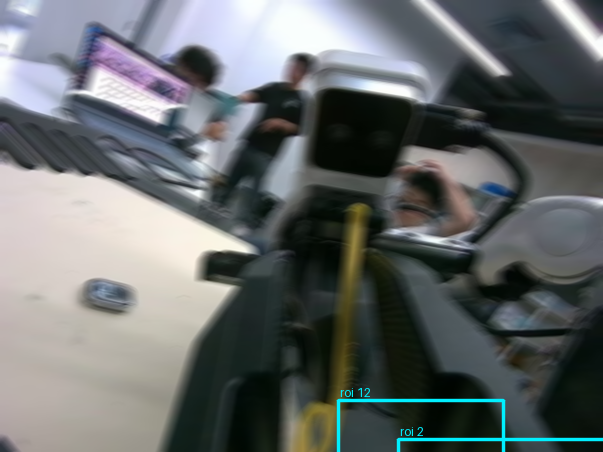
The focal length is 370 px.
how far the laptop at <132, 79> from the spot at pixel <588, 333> approximately 43.2 in
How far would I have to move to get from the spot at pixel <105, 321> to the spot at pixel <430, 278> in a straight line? approximately 13.1 in
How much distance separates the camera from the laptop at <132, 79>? approximately 39.1 in
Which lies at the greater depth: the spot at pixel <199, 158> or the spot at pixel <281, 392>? the spot at pixel <199, 158>
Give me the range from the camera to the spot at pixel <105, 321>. approximately 13.0 in
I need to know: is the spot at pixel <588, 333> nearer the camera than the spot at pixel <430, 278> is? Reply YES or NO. NO
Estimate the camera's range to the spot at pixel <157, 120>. approximately 42.5 in
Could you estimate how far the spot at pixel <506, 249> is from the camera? approximately 10.8 in
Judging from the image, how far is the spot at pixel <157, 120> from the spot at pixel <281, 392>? approximately 45.0 in
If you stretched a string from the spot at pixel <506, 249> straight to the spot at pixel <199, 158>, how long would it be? approximately 43.6 in
